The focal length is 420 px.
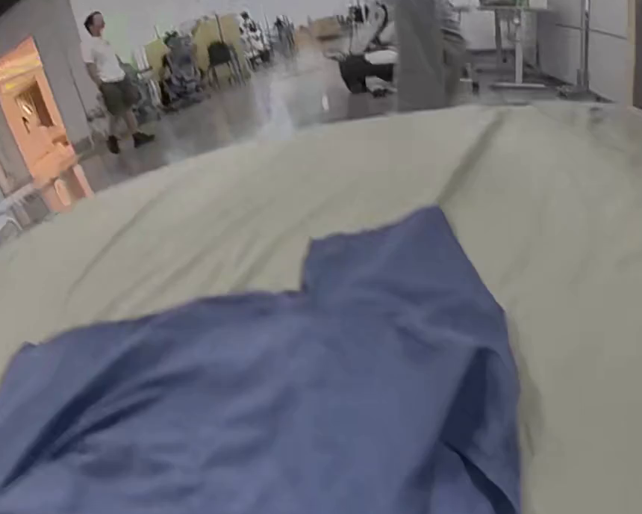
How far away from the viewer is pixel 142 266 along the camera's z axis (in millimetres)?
623

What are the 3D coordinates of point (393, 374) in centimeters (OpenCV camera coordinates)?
(5.2, 8.5, 29.8)

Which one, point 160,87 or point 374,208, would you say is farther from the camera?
point 160,87

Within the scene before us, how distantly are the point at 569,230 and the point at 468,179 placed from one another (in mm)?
197

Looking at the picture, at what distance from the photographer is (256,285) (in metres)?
0.480

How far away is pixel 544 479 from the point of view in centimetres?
20.9

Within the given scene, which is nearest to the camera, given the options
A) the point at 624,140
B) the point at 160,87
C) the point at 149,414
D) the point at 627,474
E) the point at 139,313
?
the point at 627,474

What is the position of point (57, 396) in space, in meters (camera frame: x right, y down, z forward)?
(-0.289, 0.123, 0.391)

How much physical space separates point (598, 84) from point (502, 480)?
11.510 feet

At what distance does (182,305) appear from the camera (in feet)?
1.561

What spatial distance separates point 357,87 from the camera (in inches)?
155.02

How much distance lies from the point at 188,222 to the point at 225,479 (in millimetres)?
527

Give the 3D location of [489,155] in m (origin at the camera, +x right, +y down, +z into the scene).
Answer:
(0.273, -0.184, 0.682)

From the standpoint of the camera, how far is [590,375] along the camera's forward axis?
10.51 inches

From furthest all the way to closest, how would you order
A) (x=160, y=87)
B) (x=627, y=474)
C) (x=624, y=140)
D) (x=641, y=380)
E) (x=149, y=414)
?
(x=160, y=87) > (x=624, y=140) > (x=149, y=414) > (x=641, y=380) > (x=627, y=474)

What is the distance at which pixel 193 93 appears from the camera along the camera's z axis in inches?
259.45

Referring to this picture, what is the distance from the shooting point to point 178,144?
4.169m

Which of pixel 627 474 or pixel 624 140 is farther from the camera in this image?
pixel 624 140

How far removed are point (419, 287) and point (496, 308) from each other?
0.075m

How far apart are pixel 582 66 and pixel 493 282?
3469 mm

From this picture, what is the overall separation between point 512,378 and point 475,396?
36mm

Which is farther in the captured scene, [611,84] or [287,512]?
[611,84]

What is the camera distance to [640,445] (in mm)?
204
